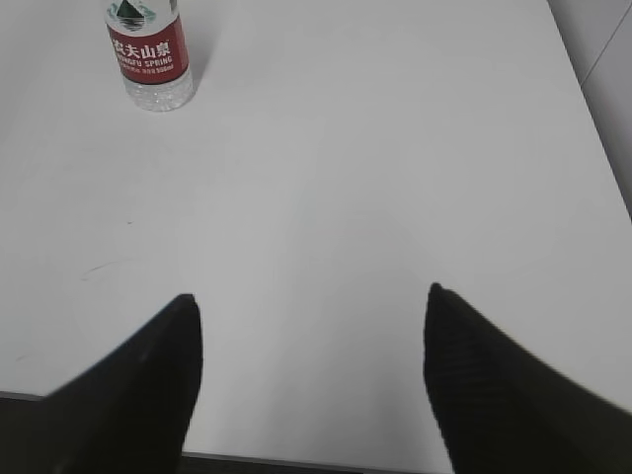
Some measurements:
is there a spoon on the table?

no, no spoon in view

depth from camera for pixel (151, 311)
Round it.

36 cm

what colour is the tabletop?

white / light grey

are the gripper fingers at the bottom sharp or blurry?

blurry, out of focus

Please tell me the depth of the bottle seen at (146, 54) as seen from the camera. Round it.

43 cm

